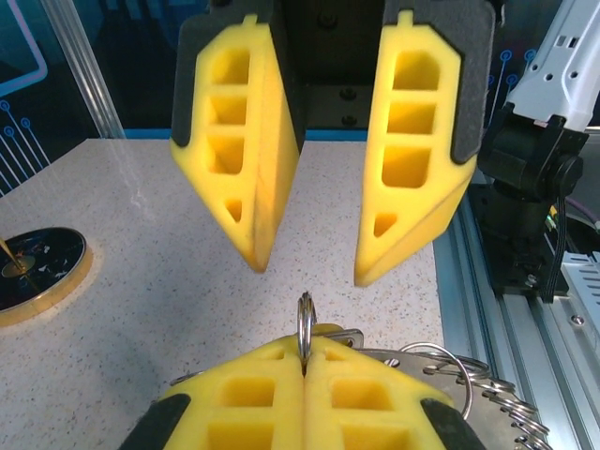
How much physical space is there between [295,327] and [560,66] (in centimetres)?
33.6

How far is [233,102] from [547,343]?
1.176 feet

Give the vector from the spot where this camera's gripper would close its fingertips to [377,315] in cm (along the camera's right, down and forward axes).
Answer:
(7.6, 5.6, 27.1)

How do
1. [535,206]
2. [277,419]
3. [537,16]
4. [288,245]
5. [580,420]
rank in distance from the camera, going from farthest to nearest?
[537,16] > [288,245] > [535,206] > [580,420] > [277,419]

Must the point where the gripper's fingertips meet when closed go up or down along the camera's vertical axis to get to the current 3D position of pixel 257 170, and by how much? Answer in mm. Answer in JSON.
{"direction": "up", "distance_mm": 48}

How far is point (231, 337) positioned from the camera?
0.359 metres

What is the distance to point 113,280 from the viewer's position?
43.6 cm

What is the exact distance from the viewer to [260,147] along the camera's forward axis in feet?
0.306

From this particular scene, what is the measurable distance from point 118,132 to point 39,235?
423mm

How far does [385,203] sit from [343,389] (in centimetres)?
4.1

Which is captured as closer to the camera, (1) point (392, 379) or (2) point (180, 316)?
(1) point (392, 379)

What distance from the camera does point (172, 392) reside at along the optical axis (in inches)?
2.57

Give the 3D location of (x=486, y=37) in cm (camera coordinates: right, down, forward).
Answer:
(4.3, -4.3, 8.4)

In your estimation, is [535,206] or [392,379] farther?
[535,206]

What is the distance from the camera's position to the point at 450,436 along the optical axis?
0.054 m

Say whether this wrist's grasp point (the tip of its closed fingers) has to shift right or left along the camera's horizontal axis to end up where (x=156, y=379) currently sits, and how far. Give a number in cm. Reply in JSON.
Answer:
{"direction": "left", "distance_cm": 13.2}

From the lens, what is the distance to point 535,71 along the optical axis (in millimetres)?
331

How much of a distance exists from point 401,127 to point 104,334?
1.273ft

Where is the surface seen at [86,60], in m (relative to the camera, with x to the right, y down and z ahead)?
(-0.436, -0.336, 0.739)

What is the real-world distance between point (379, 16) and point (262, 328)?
31.1cm

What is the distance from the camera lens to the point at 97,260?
0.468 metres

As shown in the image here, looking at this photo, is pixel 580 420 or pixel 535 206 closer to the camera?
pixel 580 420

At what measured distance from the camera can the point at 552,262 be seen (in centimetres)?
38.1

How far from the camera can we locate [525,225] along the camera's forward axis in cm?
39.6

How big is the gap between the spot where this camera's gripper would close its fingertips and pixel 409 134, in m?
0.063

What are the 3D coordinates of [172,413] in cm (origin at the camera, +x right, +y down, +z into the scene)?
(-2.1, 3.1, 5.9)

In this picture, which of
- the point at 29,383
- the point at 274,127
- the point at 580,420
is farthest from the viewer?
the point at 29,383
